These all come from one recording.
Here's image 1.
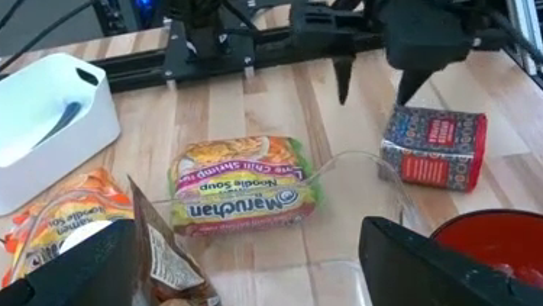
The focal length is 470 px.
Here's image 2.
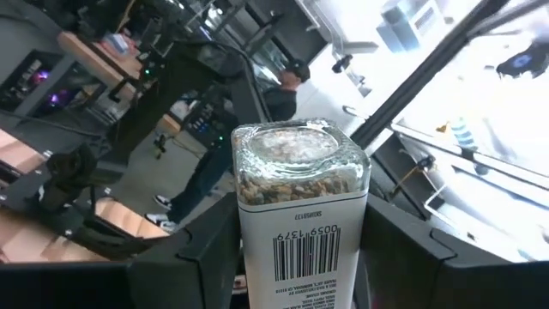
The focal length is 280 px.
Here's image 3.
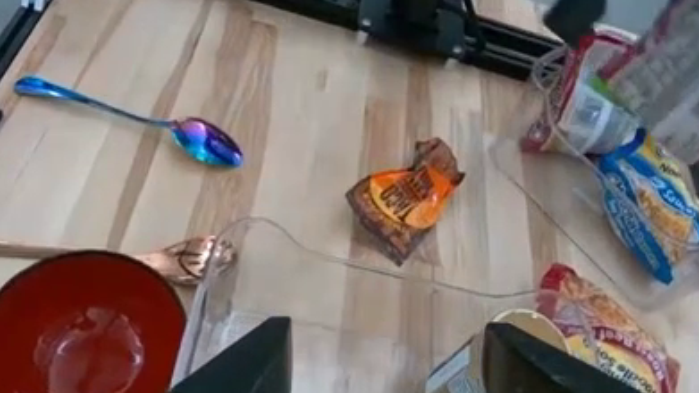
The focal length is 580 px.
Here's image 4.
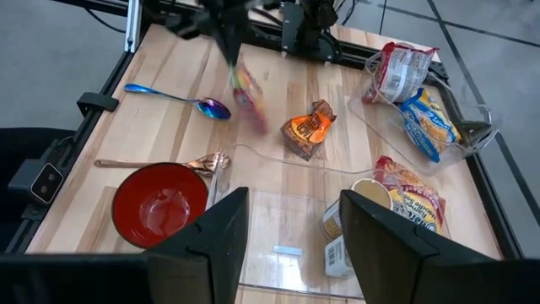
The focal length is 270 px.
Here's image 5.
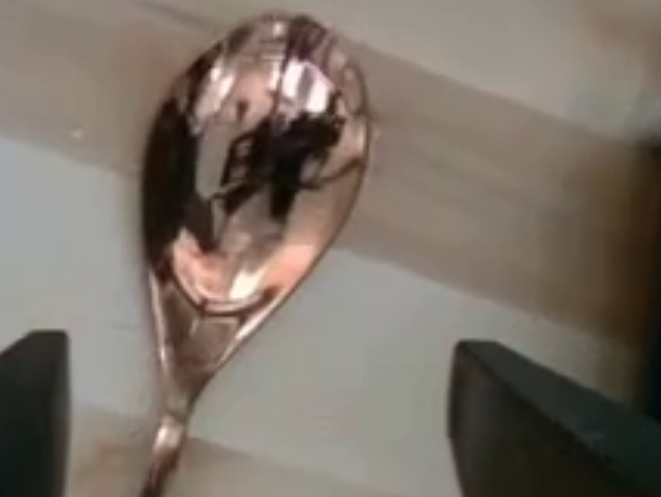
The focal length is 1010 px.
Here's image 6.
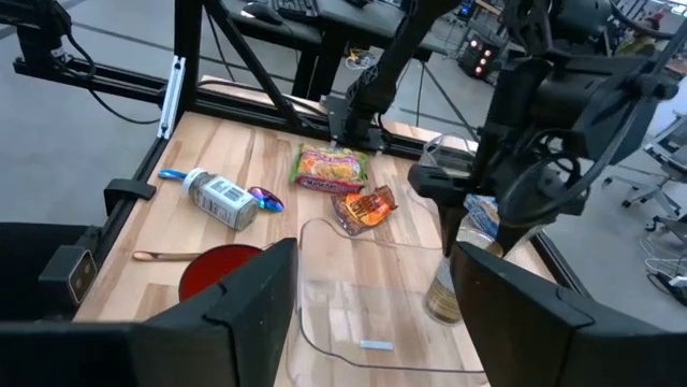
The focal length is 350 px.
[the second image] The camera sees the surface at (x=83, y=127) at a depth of 2409 mm.
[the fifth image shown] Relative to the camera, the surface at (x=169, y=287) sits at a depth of 184 mm.
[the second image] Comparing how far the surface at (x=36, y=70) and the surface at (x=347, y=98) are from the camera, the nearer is the surface at (x=36, y=70).
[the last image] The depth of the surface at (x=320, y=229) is 565 mm.
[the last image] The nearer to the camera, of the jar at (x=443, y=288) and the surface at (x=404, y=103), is the jar at (x=443, y=288).
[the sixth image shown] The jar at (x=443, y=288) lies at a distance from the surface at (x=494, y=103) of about 211 mm.
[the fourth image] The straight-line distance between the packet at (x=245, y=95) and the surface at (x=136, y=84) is 210 mm.
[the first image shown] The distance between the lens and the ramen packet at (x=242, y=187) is 417 mm.
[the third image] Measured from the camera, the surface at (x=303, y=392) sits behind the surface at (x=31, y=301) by 73 mm.
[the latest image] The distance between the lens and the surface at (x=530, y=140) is 320 mm.
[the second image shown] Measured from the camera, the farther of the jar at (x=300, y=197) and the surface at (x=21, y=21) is the surface at (x=21, y=21).
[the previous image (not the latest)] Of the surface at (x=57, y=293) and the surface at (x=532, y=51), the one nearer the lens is the surface at (x=57, y=293).
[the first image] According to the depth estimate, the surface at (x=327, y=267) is 393 mm from the camera.
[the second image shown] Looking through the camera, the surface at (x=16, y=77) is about 1889 mm away.
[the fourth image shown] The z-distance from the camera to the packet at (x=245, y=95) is 468 mm.
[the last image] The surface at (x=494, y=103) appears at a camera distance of 340 mm.
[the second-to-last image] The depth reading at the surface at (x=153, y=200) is 184 mm.
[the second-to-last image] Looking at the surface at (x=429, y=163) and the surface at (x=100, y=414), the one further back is the surface at (x=429, y=163).
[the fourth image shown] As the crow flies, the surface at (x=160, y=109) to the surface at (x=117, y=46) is 1600 mm.
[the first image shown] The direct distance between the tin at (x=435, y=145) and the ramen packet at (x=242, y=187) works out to 173 mm.
